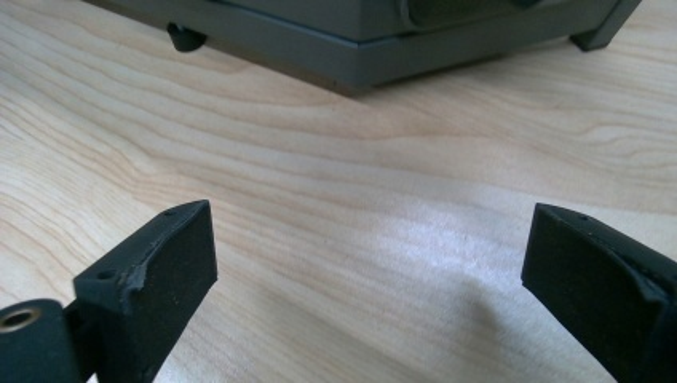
1. I need to know if pixel (339, 315) is closer than 24 centimeters to the camera.
a) No
b) Yes
b)
2. Pick the farther one: pixel (422, 209) or pixel (106, 106).
a) pixel (422, 209)
b) pixel (106, 106)
b)
3. What distance is there between pixel (459, 43) and pixel (422, 209)?
a) 13.4 centimeters
b) 7.2 centimeters
b)
4. Distance of pixel (462, 337) from the lens?
a) 11.0 centimeters
b) 18.6 centimeters
a)
5. Which is closest to the camera between pixel (19, 109) and pixel (459, 43)?
a) pixel (459, 43)
b) pixel (19, 109)
a)
6. Tell me the distance between the camera and pixel (597, 168).
a) 13.6 centimeters
b) 28.3 centimeters
c) 6.6 centimeters
d) 58.7 centimeters
a)
7. Determine the distance from pixel (597, 168) to pixel (106, 106).
a) 13.1 centimeters
b) 22.3 centimeters
b)
